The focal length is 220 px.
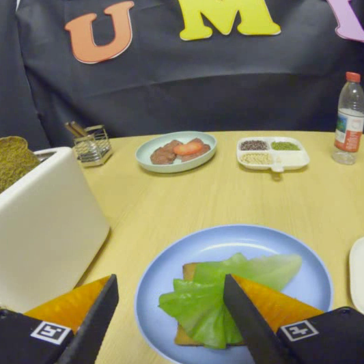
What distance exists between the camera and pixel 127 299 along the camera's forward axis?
0.222 meters

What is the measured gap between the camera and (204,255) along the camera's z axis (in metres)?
0.259

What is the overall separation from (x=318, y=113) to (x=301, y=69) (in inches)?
7.80

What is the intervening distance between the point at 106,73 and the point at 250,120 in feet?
1.987

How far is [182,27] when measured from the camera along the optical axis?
0.605 meters

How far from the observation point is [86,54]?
0.707 meters

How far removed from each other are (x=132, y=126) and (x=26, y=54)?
734mm

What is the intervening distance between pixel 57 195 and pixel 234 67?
2.376 ft

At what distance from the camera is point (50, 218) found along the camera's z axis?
0.706 ft

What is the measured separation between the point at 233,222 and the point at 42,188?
266 mm

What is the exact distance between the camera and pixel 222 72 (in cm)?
67.7

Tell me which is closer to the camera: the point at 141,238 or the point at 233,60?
the point at 141,238

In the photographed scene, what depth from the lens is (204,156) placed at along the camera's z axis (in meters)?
0.480

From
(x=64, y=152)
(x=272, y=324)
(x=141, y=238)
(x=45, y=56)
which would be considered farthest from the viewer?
(x=45, y=56)

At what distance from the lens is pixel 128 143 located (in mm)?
741

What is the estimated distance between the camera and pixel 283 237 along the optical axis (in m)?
0.239

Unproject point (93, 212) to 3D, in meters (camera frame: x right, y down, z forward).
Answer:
(-0.126, 0.050, 0.293)

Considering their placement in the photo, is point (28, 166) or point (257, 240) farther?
point (257, 240)

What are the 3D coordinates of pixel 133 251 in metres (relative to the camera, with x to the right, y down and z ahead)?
(-0.069, 0.115, 0.296)

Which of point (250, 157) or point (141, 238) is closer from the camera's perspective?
point (141, 238)

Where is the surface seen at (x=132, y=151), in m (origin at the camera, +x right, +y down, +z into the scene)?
(-0.151, -0.107, 0.664)

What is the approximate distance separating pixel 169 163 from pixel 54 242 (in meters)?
0.347

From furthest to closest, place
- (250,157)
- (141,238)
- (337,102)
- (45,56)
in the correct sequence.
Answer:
(45,56), (337,102), (250,157), (141,238)
